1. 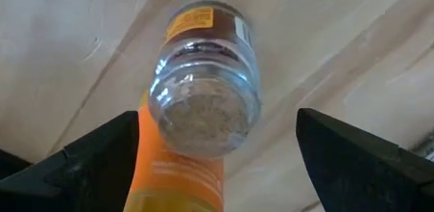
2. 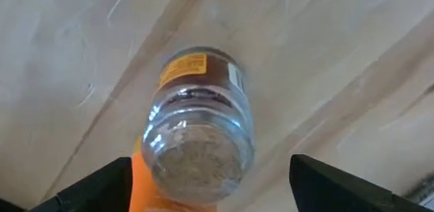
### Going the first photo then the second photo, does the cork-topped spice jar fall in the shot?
Yes.

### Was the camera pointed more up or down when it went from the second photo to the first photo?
Down.

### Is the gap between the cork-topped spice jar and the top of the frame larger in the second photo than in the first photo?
Yes.

